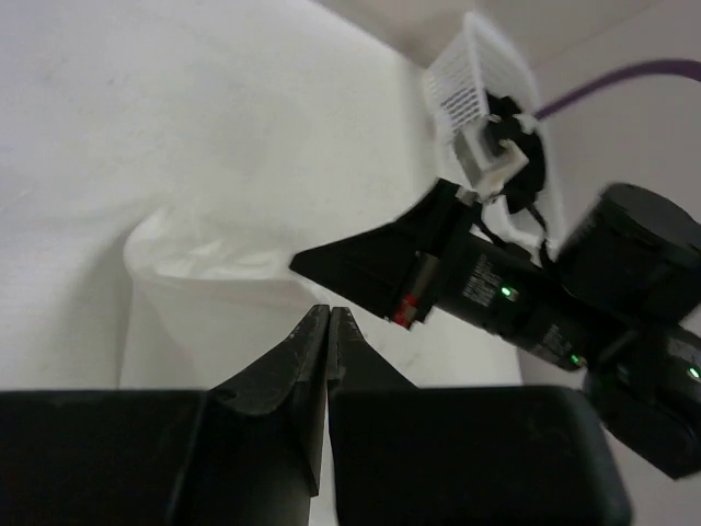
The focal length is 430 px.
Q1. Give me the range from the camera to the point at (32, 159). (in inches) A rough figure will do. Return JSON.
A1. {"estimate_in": 11}

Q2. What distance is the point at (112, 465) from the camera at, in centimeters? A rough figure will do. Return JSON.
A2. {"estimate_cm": 3}

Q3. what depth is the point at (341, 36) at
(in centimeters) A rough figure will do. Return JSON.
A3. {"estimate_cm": 56}

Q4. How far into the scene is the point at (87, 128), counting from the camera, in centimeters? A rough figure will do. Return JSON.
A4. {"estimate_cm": 32}

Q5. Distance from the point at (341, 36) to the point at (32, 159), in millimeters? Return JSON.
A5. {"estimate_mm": 415}

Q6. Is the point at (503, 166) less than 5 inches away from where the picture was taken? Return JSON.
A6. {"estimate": false}

